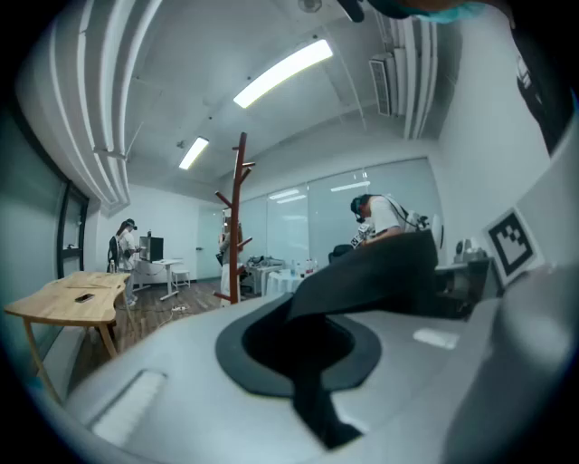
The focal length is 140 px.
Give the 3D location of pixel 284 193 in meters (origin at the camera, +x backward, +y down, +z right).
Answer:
(-3.084, -0.791, -0.144)

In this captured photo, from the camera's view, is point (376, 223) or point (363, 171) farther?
point (363, 171)

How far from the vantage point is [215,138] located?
2548 millimetres

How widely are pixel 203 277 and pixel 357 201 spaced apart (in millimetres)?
4554

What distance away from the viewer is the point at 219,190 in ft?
14.777

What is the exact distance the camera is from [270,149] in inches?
129.63

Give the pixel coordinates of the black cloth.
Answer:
[362, 282]

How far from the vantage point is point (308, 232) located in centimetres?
264.0

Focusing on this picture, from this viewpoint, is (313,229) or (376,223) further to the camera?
(313,229)

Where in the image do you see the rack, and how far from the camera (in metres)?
[235,223], 0.566 metres

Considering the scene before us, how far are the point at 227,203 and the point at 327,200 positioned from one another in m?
2.229

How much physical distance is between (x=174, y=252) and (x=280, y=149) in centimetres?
405.1

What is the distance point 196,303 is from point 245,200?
2866mm

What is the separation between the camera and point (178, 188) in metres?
3.328

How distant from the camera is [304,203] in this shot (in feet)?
9.098

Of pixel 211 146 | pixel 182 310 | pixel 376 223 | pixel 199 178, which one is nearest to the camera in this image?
pixel 376 223

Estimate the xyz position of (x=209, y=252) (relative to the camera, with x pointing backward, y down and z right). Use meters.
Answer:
(-3.978, 0.791, -2.612)

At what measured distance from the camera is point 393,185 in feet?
6.217

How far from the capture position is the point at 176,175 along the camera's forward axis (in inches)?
129.06
